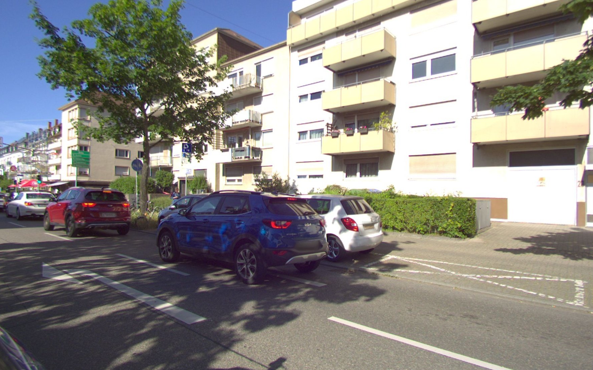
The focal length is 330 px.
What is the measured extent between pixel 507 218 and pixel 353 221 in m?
12.2

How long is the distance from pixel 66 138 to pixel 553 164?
60436 millimetres

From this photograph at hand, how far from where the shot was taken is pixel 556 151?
1508cm

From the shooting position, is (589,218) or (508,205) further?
(508,205)

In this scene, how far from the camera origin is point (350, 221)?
7.44 m

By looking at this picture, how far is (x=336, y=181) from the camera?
72.1 ft

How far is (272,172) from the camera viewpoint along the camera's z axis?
25607 millimetres

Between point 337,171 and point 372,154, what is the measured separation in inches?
103

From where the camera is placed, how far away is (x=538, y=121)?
14.1 metres

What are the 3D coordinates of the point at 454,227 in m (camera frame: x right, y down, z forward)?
(4.92, 1.29, 10.61)

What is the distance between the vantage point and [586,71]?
15.3ft

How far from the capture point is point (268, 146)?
2603 centimetres

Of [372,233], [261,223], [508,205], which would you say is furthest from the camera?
[508,205]

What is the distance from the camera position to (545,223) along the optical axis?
15.1 metres

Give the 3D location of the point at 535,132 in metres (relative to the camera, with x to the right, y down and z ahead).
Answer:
(9.84, -2.12, 14.18)

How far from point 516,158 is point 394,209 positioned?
325 inches

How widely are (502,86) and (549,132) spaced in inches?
442

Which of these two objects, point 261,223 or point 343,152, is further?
point 343,152

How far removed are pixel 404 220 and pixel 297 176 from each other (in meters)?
13.4

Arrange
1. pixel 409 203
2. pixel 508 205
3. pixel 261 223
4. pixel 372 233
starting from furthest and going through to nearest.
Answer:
pixel 508 205 > pixel 409 203 > pixel 372 233 > pixel 261 223

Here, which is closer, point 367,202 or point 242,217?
point 242,217

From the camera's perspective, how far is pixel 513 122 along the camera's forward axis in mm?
14666

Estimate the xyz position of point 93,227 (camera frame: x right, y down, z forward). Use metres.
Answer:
(-6.42, 1.32, 10.34)
